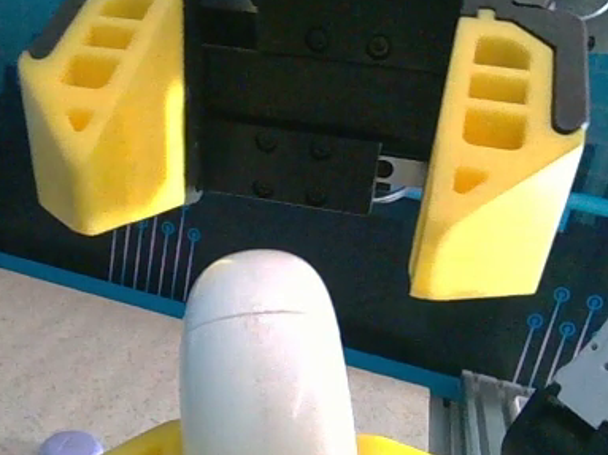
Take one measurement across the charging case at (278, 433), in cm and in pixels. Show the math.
Physical span ≈ 1.9 cm
Endpoints: (182, 440), (353, 428)
Span in the image = sqrt((353 - 182)^2 + (440 - 428)^2) = 171 px
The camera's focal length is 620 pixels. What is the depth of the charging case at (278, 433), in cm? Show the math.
Depth = focal length * physical span / span in the image = 620 * 1.9 / 171 = 6.9 cm
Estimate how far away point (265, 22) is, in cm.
16.0
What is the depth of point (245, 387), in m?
0.07
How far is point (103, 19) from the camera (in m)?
0.13
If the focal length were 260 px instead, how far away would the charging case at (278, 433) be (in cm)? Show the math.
Depth = focal length * physical span / span in the image = 260 * 1.9 / 171 = 2.9 cm
